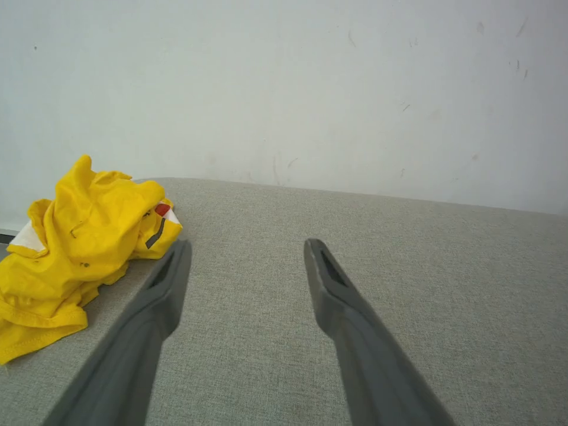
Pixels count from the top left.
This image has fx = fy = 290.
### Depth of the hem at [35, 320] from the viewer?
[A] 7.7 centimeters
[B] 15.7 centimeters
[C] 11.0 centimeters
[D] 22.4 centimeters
D

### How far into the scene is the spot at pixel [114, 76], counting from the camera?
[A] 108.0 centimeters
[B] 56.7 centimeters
B

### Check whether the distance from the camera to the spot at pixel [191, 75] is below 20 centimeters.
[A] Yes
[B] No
B

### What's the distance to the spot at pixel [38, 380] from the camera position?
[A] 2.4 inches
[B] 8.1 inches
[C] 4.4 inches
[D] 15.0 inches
B

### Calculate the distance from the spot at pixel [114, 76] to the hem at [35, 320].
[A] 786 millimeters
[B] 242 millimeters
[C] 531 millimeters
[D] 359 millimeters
C

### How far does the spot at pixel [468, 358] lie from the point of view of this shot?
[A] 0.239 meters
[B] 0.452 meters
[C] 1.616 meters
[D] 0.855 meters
A

